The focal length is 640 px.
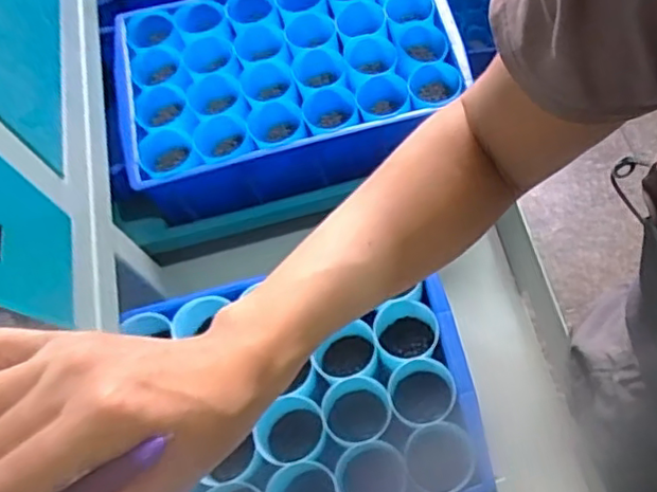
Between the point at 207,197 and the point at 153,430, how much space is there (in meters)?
0.557

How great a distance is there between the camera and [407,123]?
0.744m

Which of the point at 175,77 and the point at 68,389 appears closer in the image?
the point at 68,389

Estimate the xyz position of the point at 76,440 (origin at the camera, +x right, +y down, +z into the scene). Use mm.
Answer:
(-87, 71, 253)

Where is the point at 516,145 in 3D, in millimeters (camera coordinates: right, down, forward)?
(107, -58, 352)

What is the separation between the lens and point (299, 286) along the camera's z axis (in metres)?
0.332

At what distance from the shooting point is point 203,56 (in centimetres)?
83.9

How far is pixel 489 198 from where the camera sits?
1.235ft

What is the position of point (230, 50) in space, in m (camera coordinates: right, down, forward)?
(-0.110, -0.238, 0.839)

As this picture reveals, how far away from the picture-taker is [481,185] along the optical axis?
0.371m

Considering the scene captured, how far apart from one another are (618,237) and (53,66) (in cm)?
112.2

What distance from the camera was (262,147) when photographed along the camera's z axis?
2.506 ft

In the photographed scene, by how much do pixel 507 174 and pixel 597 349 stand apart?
0.566 ft

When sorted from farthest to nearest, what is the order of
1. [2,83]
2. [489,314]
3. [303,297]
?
[489,314] → [2,83] → [303,297]

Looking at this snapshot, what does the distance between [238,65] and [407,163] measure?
0.511 metres

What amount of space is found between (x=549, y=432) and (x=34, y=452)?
599 millimetres

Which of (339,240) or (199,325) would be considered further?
(199,325)

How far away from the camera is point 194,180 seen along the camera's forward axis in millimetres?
781

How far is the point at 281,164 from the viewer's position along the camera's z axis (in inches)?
30.35

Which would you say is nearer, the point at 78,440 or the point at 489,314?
the point at 78,440

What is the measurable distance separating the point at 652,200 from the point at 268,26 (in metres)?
0.617

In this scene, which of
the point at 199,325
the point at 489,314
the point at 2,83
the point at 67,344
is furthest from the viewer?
the point at 489,314

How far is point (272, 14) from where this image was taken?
849 millimetres
